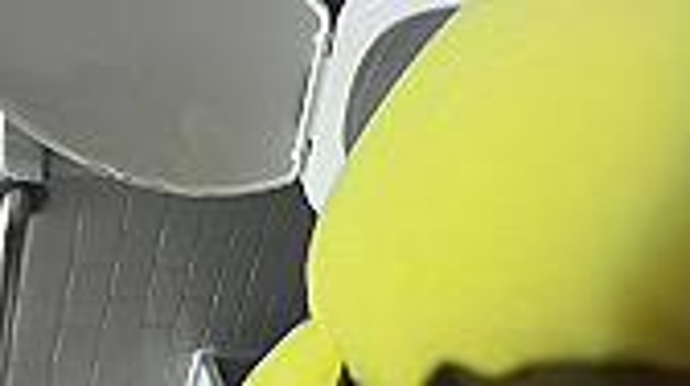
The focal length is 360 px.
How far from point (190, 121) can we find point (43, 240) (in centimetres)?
46.3

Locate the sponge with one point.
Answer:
(515, 207)

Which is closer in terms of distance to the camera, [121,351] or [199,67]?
[199,67]

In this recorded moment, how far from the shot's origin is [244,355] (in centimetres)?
102.7

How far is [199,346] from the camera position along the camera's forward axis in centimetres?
97.7

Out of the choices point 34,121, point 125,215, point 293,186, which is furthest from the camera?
point 293,186

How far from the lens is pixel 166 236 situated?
0.838 meters

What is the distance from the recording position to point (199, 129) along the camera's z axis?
54.5 cm

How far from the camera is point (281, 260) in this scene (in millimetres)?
1018

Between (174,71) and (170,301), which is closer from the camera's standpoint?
(174,71)

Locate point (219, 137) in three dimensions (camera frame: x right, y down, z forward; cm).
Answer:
(-18.0, -9.1, 55.7)

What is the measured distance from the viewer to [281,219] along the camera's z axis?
97.5 centimetres

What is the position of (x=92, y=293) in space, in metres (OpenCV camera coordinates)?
(-0.544, 0.218, 0.799)

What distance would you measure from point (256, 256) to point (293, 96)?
1.729 ft

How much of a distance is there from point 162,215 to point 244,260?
245 mm

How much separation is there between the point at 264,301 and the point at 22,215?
59.6 centimetres

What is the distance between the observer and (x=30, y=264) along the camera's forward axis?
0.725 meters

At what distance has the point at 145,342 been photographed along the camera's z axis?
898mm
